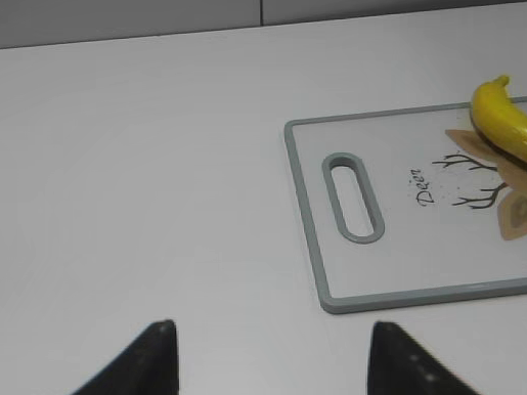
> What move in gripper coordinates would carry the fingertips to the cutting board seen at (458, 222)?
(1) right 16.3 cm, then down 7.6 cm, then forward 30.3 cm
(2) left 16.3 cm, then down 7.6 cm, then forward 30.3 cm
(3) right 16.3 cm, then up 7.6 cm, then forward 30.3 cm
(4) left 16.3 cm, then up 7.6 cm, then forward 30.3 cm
1
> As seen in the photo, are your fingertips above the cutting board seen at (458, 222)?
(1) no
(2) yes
1
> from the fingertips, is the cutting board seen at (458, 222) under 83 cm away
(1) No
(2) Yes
2
